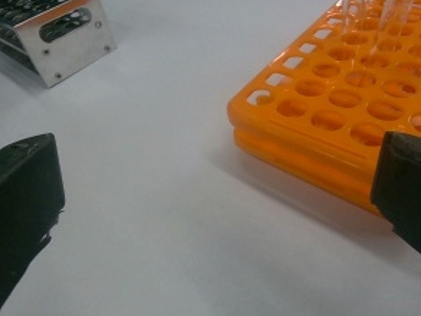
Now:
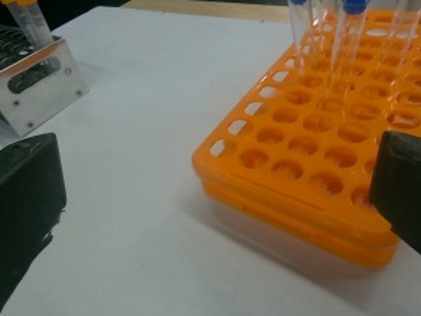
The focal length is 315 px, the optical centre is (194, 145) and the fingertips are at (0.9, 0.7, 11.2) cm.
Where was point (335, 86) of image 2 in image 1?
[382, 44]
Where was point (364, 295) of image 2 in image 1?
[396, 250]
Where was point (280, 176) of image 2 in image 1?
[320, 126]
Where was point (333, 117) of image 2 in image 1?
[378, 73]
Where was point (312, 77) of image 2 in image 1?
[356, 35]
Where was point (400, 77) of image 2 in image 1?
out of view
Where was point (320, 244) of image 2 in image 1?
[355, 198]
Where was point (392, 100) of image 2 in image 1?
out of view
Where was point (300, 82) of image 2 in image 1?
[344, 40]
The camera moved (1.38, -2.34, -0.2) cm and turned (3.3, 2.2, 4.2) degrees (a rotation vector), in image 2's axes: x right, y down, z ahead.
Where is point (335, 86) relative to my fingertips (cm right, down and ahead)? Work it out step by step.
Match in image 1: (382, 44)
Lens distortion: small
Corrected for the turn = (382, 44) rotated by (-3.3, -2.2, -4.2) degrees = (356, 53)
Shift in y = 53 - 86 = -33 px
Pixels from centre = 53 - 145 = -92 px
Depth = (focal length * move down - pixels from centre * move ahead) / shift = (315 * (-2.34) - (-92) * (-0.2)) / (-33) = (-737.1 - 18.4) / (-33) = -755.5 / (-33) = 22.9 cm
Right of the camera = (x - centre x) * depth / focal length = (335 - 194) * 22.9 / 315 = 10.3 cm
Down from the camera = (y - centre y) * depth / focal length = (86 - 145) * 22.9 / 315 = -4.3 cm
From the fingertips = (right, down, depth) - fingertips = (10.3, -4.3, 22.9) - (0.9, 0.7, 11.2) = (9.4, -5.0, 11.7) cm
Between the fingers? no
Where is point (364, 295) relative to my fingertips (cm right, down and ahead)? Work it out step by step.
Match in image 1: (396, 250)
Lens distortion: small
Corrected for the turn = (396, 250) rotated by (-3.3, -2.2, -4.2) degrees = (391, 253)
Shift in y = 253 - 295 = -42 px
Pixels from centre = 253 - 145 = 108 px
Depth = (focal length * move down - pixels from centre * move ahead) / shift = (315 * (-2.34) - 108 * (-0.2)) / (-42) = (-737.1 - (-21.6)) / (-42) = -715.5 / (-42) = 17.0 cm
Right of the camera ≈ 9.3 cm
Down from the camera ≈ 8.2 cm
From the fingertips = (right, down, depth) - fingertips = (9.3, 8.2, 17.0) - (0.9, 0.7, 11.2) = (8.4, 7.5, 5.8) cm
Between the fingers? no
